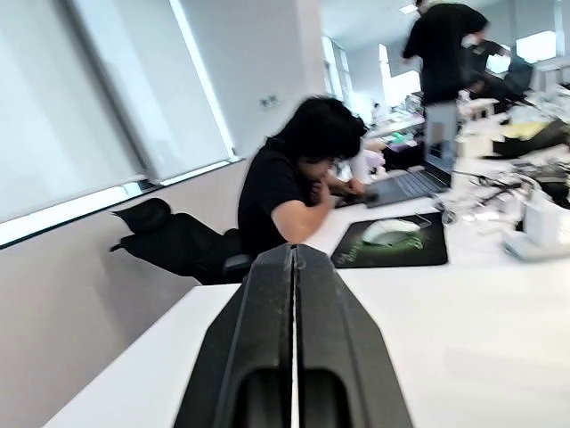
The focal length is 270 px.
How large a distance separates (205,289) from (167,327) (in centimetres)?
13.2

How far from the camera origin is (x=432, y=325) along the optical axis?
364mm

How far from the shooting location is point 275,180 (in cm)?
83.8

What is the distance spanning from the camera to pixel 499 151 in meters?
0.996

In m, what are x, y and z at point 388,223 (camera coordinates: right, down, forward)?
(0.232, -0.025, 0.638)

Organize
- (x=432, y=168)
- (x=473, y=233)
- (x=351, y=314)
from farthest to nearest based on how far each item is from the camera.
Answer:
(x=432, y=168) > (x=473, y=233) > (x=351, y=314)

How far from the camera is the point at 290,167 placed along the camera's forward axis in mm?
896

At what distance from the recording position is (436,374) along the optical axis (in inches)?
11.72

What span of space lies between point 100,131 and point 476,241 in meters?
1.914

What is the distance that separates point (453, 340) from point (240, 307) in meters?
0.360

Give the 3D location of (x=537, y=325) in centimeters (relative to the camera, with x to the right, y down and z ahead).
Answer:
(28.9, 10.7, 31.5)

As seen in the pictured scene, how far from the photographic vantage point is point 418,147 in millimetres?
1145

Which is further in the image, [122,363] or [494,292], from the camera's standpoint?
[122,363]

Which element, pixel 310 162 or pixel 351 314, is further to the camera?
pixel 310 162

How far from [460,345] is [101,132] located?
1.967 metres

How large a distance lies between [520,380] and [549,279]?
0.631ft

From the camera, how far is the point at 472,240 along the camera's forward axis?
53.3 cm

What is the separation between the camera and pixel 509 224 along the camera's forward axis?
0.543 m

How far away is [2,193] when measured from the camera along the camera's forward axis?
1.158m

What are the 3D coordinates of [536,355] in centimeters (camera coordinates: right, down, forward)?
(26.0, 12.8, 28.3)

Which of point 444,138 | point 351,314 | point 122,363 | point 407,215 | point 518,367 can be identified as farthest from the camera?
point 444,138

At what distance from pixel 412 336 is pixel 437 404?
0.094 m

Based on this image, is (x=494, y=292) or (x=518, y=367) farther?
(x=494, y=292)
